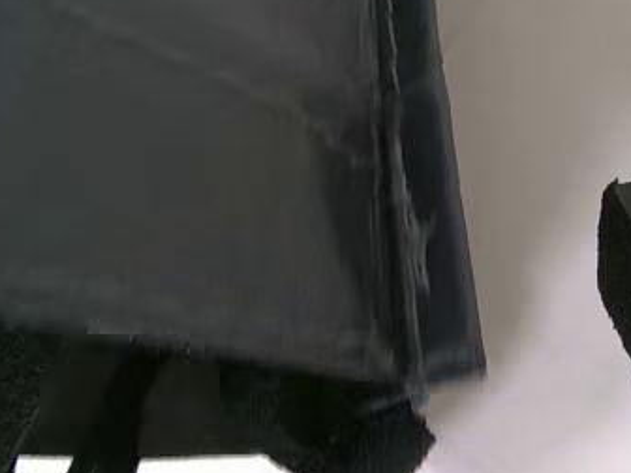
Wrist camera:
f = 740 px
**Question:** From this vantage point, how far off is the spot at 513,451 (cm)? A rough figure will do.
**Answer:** about 18 cm

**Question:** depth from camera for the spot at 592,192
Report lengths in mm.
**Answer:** about 171 mm

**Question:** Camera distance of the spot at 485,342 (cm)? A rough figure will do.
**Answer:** about 18 cm

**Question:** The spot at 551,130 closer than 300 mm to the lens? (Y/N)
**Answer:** Y

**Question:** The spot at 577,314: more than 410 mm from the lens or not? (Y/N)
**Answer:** N

